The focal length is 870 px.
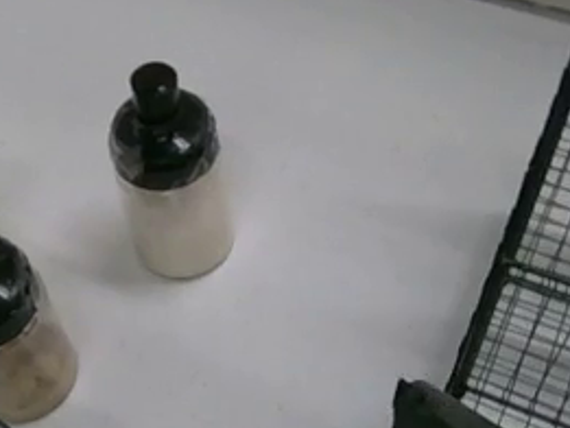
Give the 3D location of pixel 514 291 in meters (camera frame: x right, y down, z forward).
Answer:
(0.131, 0.046, 0.512)

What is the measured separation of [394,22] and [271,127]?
0.458 ft

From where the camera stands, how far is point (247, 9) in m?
0.692

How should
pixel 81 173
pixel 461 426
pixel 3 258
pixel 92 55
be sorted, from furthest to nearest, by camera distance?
pixel 92 55 → pixel 81 173 → pixel 3 258 → pixel 461 426

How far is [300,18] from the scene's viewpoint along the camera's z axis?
68.5cm

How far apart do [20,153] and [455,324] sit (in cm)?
31.8

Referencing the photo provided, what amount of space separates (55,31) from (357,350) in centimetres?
36.0

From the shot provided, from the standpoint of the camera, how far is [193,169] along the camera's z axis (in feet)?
1.517

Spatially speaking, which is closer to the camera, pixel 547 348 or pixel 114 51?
pixel 547 348

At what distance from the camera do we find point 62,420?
1.571ft

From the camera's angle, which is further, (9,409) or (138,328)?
(138,328)

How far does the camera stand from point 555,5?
0.698 meters

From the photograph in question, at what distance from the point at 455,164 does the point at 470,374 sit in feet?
0.587

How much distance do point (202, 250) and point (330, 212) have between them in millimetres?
97

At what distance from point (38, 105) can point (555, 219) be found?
36.7 centimetres

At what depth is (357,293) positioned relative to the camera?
53.0cm

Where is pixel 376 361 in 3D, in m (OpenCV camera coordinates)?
(0.052, 0.085, 0.502)

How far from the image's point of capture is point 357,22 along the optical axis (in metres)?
0.681

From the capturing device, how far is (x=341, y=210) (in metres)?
0.570

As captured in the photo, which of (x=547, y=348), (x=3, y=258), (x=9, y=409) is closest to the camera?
(x=3, y=258)

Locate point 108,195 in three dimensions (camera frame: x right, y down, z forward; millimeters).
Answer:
(-120, -12, 580)

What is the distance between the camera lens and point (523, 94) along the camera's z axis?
2.076 feet

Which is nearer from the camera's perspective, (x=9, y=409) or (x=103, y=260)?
(x=9, y=409)
